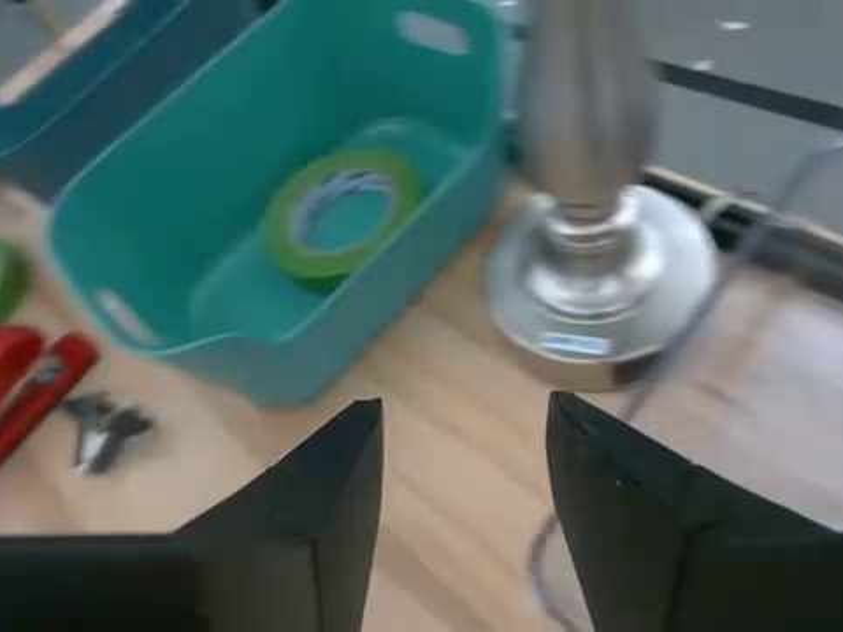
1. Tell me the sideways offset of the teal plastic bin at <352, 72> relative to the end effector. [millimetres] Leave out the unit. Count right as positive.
-60
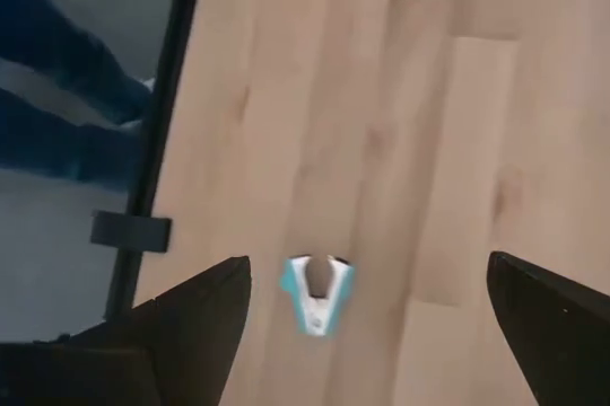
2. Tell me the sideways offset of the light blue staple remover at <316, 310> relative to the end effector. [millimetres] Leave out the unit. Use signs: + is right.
-25
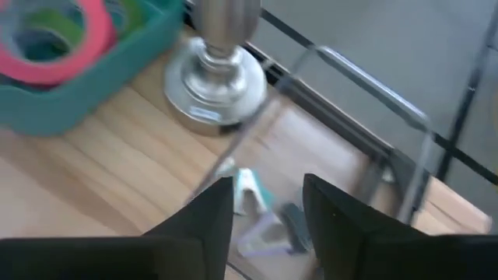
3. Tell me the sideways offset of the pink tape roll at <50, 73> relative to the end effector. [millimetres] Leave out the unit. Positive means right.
-197
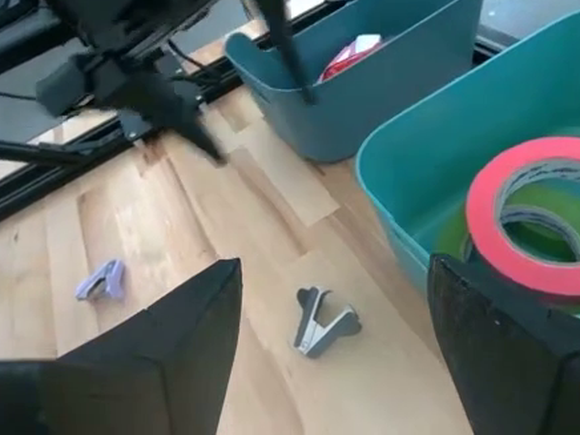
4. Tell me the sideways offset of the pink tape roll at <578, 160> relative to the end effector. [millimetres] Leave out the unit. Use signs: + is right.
+188
